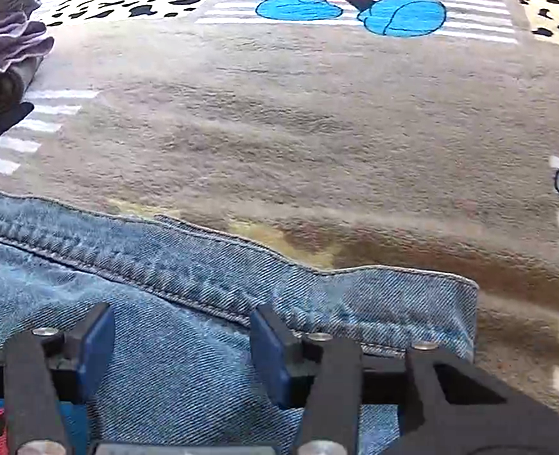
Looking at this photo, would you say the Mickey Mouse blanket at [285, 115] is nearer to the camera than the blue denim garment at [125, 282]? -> No
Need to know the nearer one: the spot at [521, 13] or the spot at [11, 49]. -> The spot at [11, 49]
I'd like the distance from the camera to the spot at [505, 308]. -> About 17.4 centimeters
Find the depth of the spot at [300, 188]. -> About 23.4 centimeters
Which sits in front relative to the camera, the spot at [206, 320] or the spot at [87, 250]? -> The spot at [206, 320]
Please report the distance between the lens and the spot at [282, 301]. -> About 17.9 centimeters
